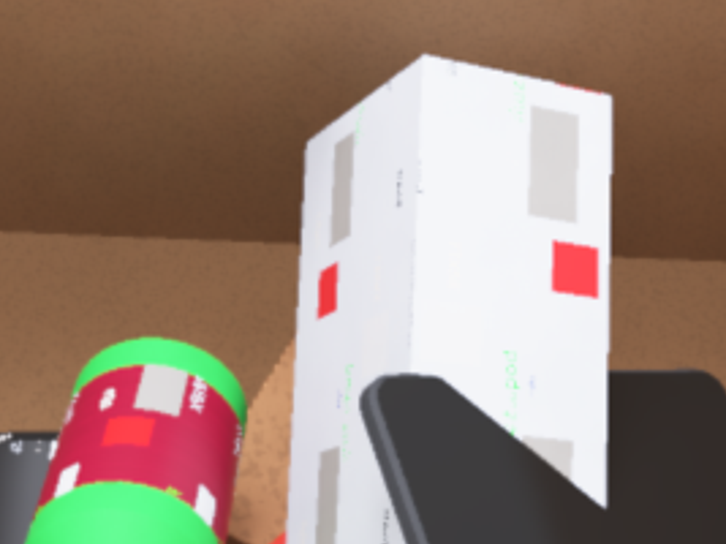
The real-world distance between the box at (447, 286) and the phone at (556, 537) is approximately 8.0 cm.
The real-world distance between the spot at pixel (360, 20) and the spot at pixel (20, 515) is approximately 20.6 cm.
The real-world distance between the spot at pixel (496, 365) and the spot at pixel (488, 278) is approximately 2.6 cm.
The real-world distance between the spot at pixel (455, 539) and the spot at pixel (436, 284) is approximately 7.9 cm.
